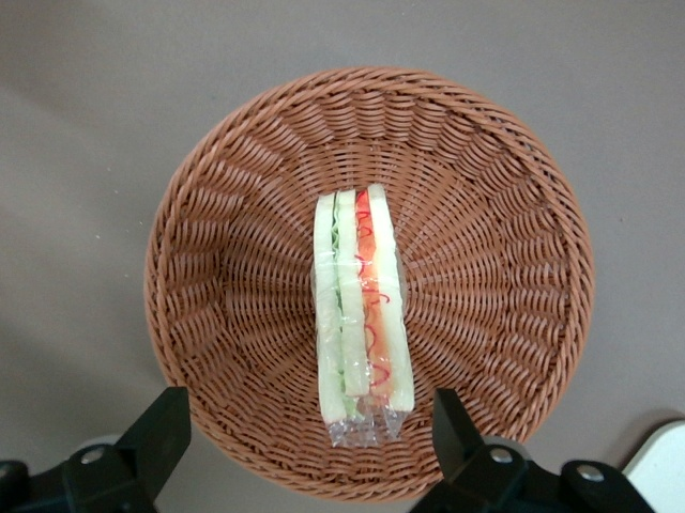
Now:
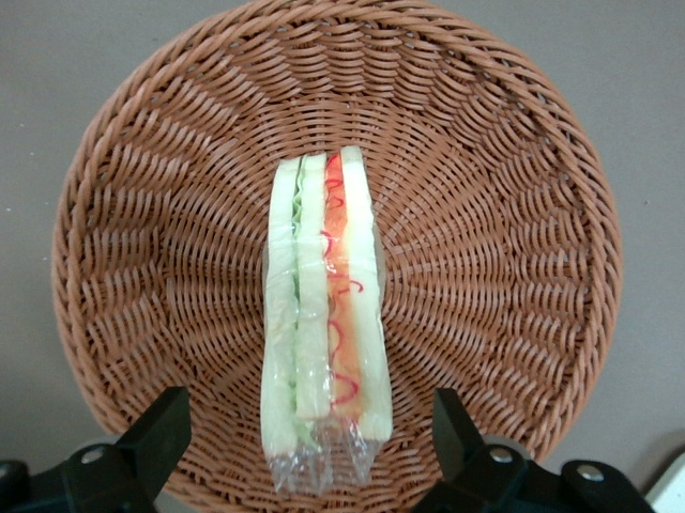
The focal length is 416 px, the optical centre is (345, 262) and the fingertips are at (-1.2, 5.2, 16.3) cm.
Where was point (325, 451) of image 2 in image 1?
[368, 418]
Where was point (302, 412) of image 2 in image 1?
[350, 391]
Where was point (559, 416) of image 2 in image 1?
[546, 396]
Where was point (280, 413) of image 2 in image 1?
[334, 392]
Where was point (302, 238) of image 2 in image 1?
[341, 261]
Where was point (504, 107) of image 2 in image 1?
[497, 151]
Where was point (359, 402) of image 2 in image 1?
[390, 384]
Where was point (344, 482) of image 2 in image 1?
[380, 442]
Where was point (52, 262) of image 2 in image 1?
[145, 280]
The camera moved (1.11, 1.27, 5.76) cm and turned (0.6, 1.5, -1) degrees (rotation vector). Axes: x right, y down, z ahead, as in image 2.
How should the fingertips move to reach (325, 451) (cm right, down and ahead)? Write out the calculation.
In image 1: (368, 418)
Lens distortion: small
With the camera's turn undone = (368, 418) rotated by (-0.6, -1.5, 1) degrees = (354, 423)
Parallax in x = 354 - 325 = 29 px
Pixels from centre = 354 - 345 = 9 px
Depth = (focal length * move right - pixels from centre * move ahead) / parallax = (416 * 1.11 - 9 * 5.76) / 29 = (461.76 - 51.84) / 29 = 409.92 / 29 = 14.1 cm
Right of the camera = (x - centre x) * depth / focal length = (325 - 345) * 14.1 / 416 = -0.7 cm
Down from the camera = (y - centre y) * depth / focal length = (451 - 262) * 14.1 / 416 = 6.4 cm
Offset = (right, down, depth) - fingertips = (-0.7, 6.4, 14.1) - (-1.2, 5.2, 16.3) = (0.5, 1.2, -2.2) cm
Between the fingers? yes
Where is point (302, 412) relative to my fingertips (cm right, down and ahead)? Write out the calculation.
In image 1: (350, 391)
Lens distortion: small
With the camera's turn undone = (350, 391) rotated by (-0.6, -1.5, 1) degrees = (337, 396)
Parallax in x = 337 - 302 = 35 px
Pixels from centre = 337 - 345 = -8 px
Depth = (focal length * move right - pixels from centre * move ahead) / parallax = (416 * 1.11 - (-8) * 5.76) / 35 = (461.76 - (-46.08)) / 35 = 507.84 / 35 = 14.5 cm
Right of the camera = (x - centre x) * depth / focal length = (302 - 345) * 14.5 / 416 = -1.5 cm
Down from the camera = (y - centre y) * depth / focal length = (412 - 262) * 14.5 / 416 = 5.2 cm
Offset = (right, down, depth) - fingertips = (-1.5, 5.2, 14.5) - (-1.2, 5.2, 16.3) = (-0.3, 0.0, -1.8) cm
Between the fingers? yes
